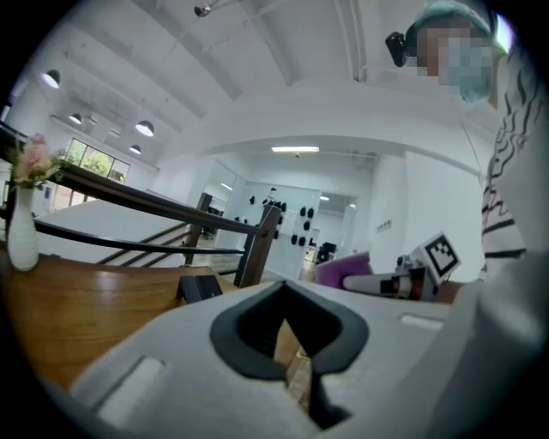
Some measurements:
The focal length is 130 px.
What depth does the camera see the telephone located at (203, 287) at in feet?
=> 1.3
For the surface at (298, 129) and the surface at (283, 177), which is farther from the camera?
=> surface at (283, 177)
How distant is the telephone located at (203, 287) from the surface at (283, 177) in feet?
=> 13.1
So how far is the surface at (194, 156) from the surface at (249, 144) in feet?
=> 7.0
In this picture, how far from the camera is the surface at (248, 143) in feet?
=> 6.8
